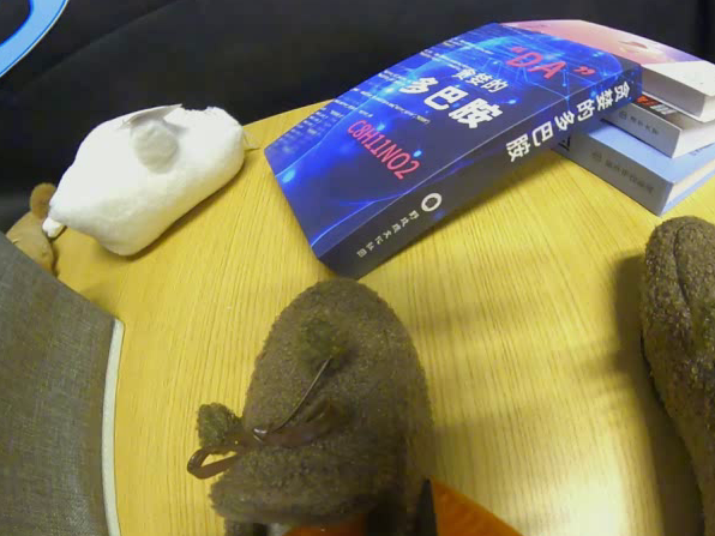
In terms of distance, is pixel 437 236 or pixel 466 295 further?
pixel 437 236

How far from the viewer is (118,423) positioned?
0.23 meters

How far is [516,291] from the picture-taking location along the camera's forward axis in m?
0.21

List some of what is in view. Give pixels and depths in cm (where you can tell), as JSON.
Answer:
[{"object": "large blue book", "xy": [444, 138], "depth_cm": 22.5}, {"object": "light wooden table", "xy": [540, 359], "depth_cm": 17.7}, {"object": "white plush toy", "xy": [152, 173], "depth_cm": 28.8}, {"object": "storage box", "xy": [6, 420]}]

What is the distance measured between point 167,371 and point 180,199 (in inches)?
6.67

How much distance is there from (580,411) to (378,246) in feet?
0.51

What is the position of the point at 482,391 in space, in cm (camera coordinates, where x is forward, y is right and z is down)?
(17.5, 6.1, 6.8)

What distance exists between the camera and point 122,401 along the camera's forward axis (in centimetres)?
24.2

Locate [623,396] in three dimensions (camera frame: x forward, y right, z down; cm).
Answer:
(14.8, 12.7, 6.7)

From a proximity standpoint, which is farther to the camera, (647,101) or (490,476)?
(647,101)

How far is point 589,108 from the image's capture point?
0.21m

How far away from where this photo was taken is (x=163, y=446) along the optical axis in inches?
8.09

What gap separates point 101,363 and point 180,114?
0.24 meters

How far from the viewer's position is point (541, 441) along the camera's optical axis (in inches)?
5.82

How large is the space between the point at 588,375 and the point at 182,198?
0.34m

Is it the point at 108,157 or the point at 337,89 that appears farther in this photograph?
the point at 337,89

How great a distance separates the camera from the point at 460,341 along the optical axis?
0.20 m

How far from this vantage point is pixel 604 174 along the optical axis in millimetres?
250
